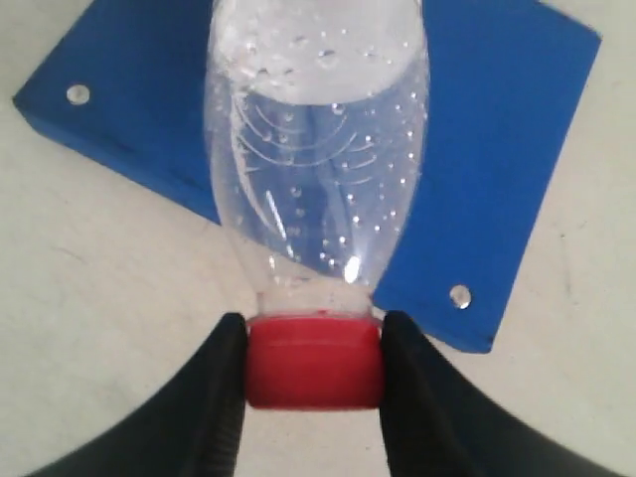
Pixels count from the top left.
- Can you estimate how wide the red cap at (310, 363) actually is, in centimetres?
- About 1.8 cm.
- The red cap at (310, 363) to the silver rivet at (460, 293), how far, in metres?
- Around 0.097 m.
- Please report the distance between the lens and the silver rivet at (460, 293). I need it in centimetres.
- About 18.0 cm.
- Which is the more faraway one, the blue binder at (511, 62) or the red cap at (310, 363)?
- It would be the blue binder.
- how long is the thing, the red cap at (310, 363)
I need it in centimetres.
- 2.9 cm.
